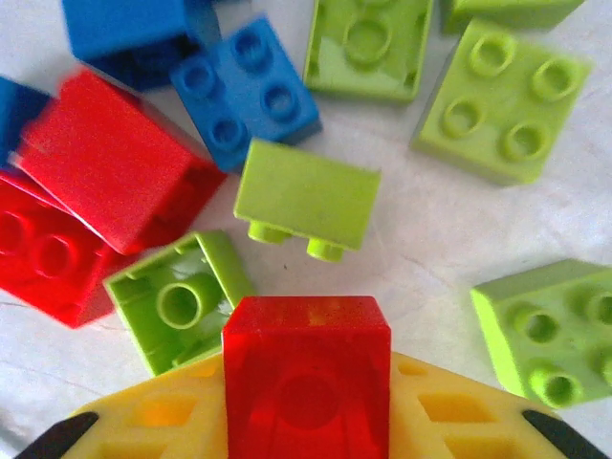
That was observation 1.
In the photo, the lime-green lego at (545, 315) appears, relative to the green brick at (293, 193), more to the right.
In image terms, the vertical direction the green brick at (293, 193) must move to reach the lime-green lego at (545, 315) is down.
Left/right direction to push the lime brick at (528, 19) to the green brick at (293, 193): left.
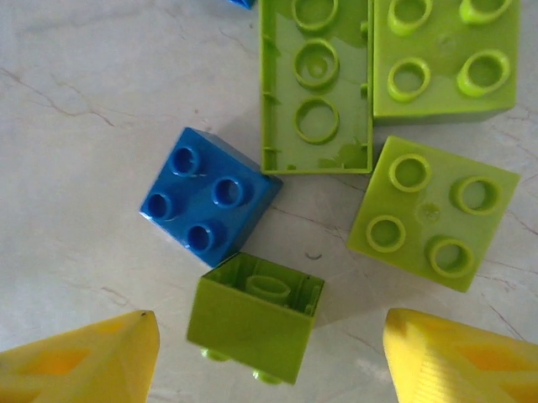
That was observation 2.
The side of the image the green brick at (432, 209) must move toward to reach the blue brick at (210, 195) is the left.
